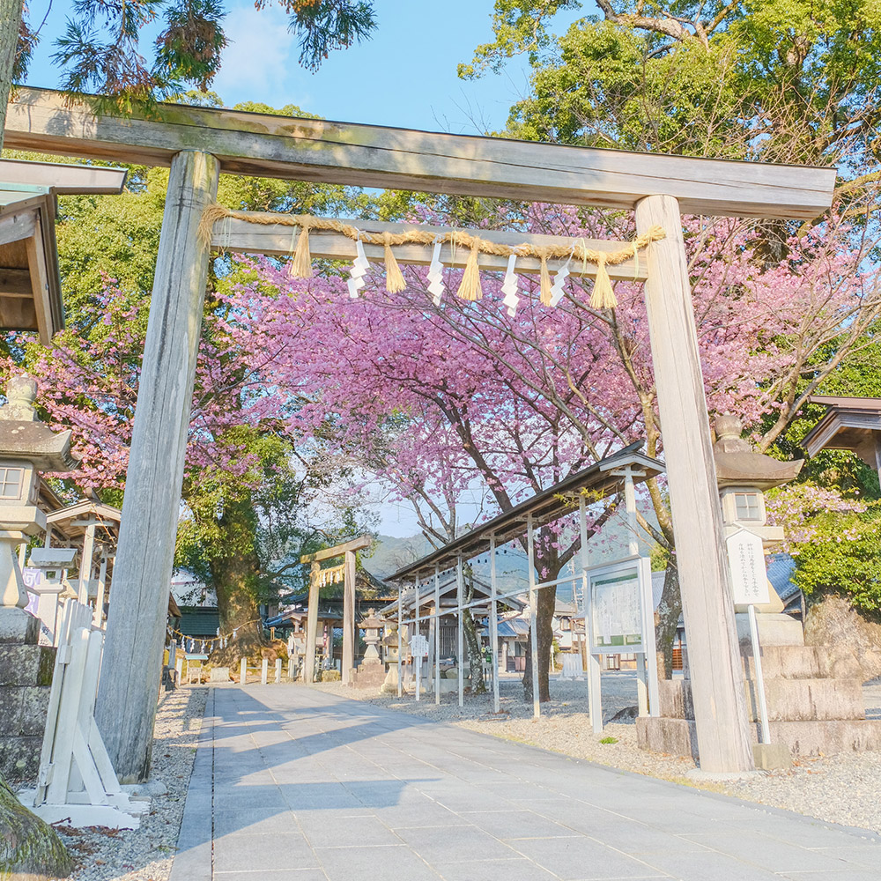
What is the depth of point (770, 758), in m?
5.27
